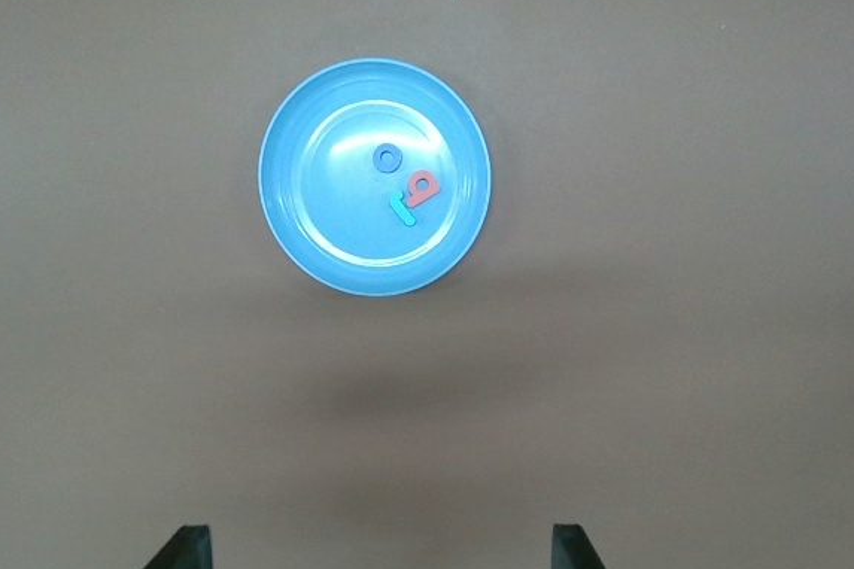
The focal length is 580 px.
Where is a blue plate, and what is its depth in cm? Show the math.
Location: (336, 209)
Edges: (374, 58), (374, 297)
Size in pixels = 297 - 58 = 239 px
Physical size ≈ 20.0 cm
Distance = focal length × physical size / size in pixels = 580 × 20.0 / 239 = 48.5 cm
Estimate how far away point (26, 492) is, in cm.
59.1
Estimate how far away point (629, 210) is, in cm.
52.1
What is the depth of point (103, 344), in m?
0.552
